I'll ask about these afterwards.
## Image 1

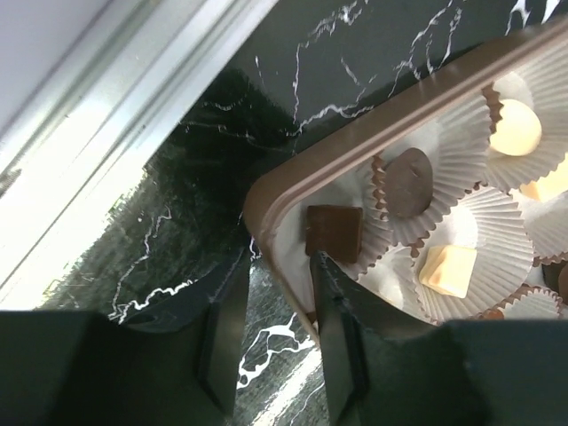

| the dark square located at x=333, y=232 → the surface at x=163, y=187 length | 8 centimetres |
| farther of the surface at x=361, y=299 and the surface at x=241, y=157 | the surface at x=241, y=157 |
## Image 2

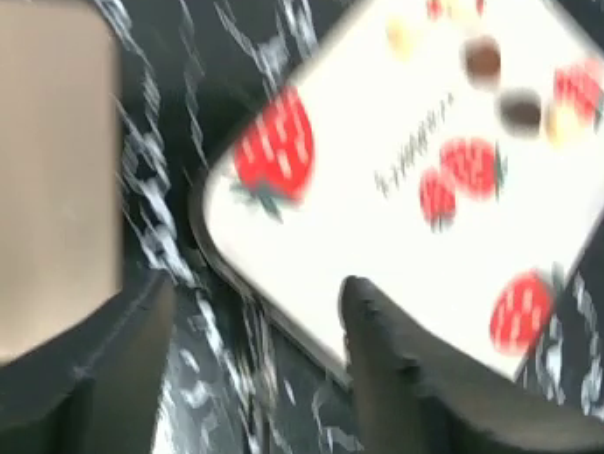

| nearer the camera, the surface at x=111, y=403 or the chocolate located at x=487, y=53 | the surface at x=111, y=403 |
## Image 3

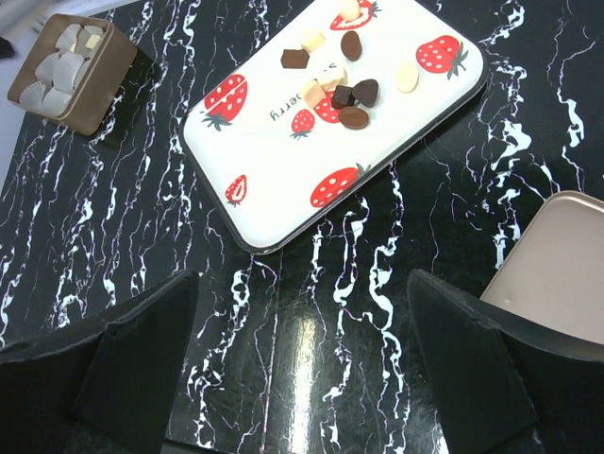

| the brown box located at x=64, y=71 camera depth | 65 centimetres |
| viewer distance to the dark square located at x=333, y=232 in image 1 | 16 centimetres |
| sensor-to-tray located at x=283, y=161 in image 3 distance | 47 centimetres |
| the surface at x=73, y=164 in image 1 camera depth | 15 centimetres |
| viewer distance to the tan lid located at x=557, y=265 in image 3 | 34 centimetres |
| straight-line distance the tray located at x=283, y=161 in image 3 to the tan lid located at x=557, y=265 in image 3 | 32 centimetres |
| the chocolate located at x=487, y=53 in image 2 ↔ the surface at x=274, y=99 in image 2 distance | 19 centimetres |
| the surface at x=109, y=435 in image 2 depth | 9 centimetres |
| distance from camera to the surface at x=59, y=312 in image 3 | 55 centimetres |
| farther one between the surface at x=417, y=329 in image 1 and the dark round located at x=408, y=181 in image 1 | the dark round located at x=408, y=181 in image 1 |
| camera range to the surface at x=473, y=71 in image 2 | 53 centimetres |
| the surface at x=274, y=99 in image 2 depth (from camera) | 46 centimetres |
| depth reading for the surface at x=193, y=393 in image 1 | 6 centimetres |
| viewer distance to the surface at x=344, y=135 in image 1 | 16 centimetres |
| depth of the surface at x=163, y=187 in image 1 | 17 centimetres |
